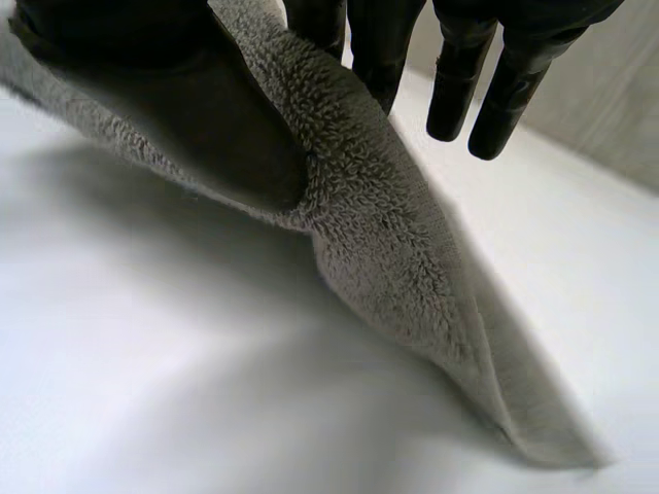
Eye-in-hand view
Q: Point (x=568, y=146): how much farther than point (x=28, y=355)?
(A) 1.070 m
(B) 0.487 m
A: (B) 0.487 m
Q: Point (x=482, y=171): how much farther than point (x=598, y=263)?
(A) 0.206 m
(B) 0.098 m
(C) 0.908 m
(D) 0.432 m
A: (B) 0.098 m
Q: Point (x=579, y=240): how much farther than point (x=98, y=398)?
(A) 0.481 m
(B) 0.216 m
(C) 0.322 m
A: (B) 0.216 m
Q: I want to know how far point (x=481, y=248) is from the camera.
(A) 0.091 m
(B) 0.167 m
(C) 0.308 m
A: (C) 0.308 m
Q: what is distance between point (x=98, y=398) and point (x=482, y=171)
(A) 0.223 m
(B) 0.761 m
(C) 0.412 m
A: (C) 0.412 m
